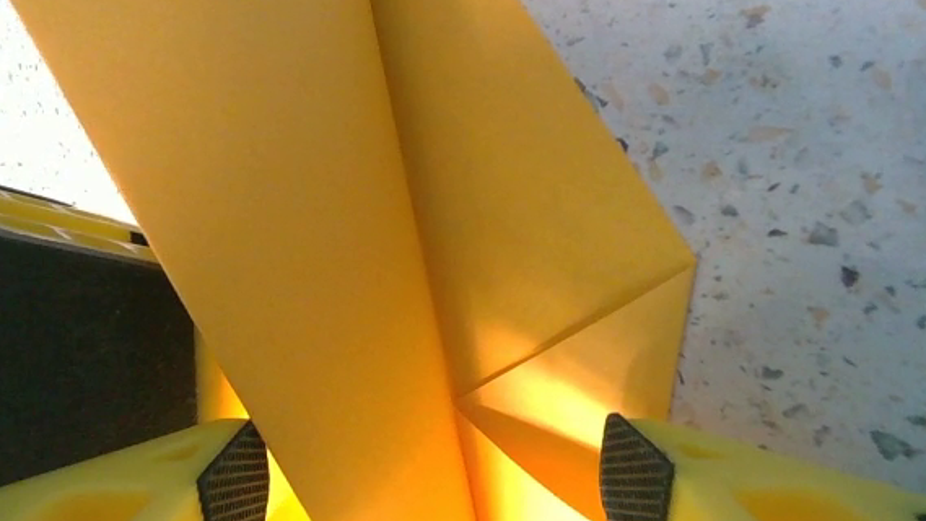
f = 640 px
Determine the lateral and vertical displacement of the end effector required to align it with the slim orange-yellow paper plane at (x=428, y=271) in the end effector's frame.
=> left by 0.001 meters / up by 0.008 meters
